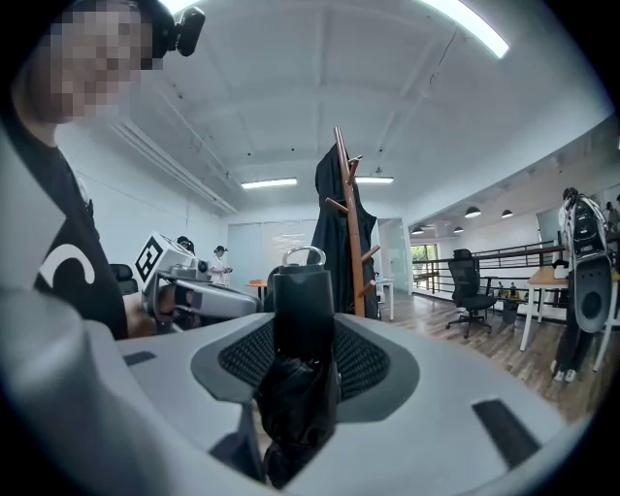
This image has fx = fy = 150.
(1) Looking at this photo, what's the depth of the spot at (407, 138)? Answer in cm. No need to be exact.
Solution: 237 cm
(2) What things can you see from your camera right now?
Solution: I can see a black item with a metal loop on top, a wooden coat rack with dark clothing, a black office chair, desks, ceiling lights and several people.
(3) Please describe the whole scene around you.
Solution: I'm in a bright room with white walls, a wood-look floor and strip lights on the ceiling. A black item with a metal loop is right in front of me, and a person in a dark shirt stands close by on the left. Behind are a wooden rack with dark clothing, a black office chair, some desks and other people.
(4) How far does the camera sit from the umbrella @ (303, 340)? Answer in cm. No need to be exact.
Solution: 9 cm
(5) What's the z-distance of the spot at (426, 134) from the camera? Answer in cm. No need to be exact.
Solution: 212 cm
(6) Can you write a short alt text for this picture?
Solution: Fisheye view over a grey gripper of a black item with a metal loop, with a coat rack and a bright office behind it.
(7) Camera-to-spot at (361, 248) range? Answer in cm. No need to be exact.
Solution: 52 cm
